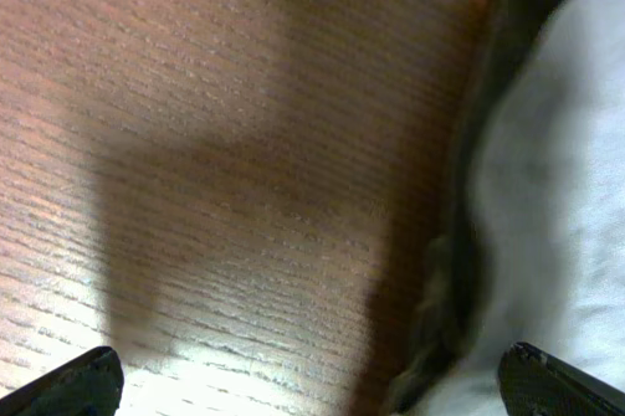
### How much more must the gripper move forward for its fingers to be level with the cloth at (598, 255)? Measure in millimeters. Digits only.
57

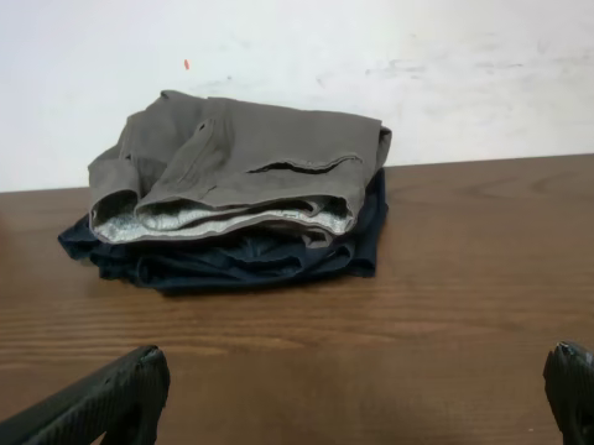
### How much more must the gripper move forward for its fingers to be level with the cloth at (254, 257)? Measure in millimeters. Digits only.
226

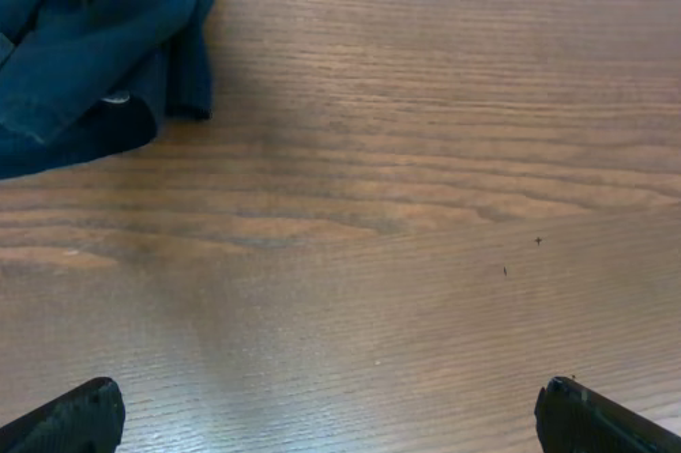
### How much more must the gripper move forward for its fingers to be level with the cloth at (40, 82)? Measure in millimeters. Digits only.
121

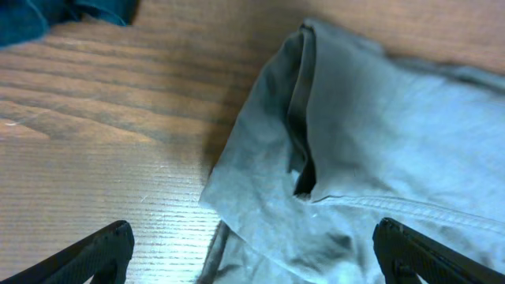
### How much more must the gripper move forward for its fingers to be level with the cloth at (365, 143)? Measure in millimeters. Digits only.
113

